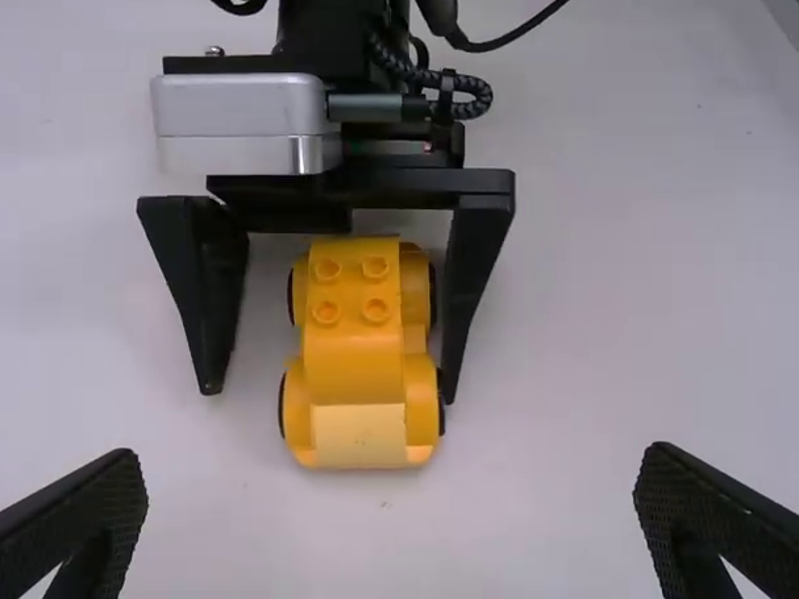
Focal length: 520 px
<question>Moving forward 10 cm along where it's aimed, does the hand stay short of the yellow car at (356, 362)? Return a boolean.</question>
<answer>False</answer>
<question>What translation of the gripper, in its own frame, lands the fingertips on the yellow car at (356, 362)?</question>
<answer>1.1 cm left, then 2.5 cm down, then 7.3 cm forward</answer>
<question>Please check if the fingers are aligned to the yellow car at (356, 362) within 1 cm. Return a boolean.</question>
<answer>False</answer>
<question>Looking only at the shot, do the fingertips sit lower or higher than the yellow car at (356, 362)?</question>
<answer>Lower</answer>
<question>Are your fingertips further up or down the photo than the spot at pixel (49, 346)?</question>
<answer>Down</answer>
